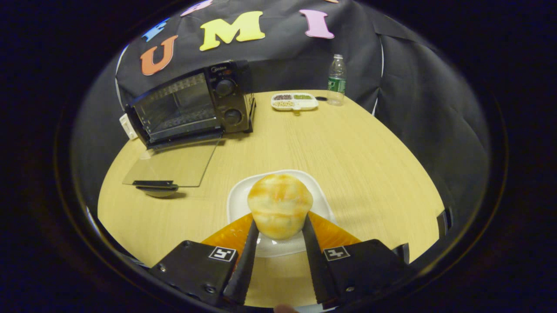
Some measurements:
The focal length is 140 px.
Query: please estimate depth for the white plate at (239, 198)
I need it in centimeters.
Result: 20.1 cm
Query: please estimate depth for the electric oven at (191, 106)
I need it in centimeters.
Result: 40.1 cm
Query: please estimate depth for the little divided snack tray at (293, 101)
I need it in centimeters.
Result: 41.4 cm
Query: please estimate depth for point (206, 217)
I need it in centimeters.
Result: 17.8 cm
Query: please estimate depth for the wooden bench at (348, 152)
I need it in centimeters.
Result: 25.9 cm
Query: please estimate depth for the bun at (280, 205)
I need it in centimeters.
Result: 11.9 cm
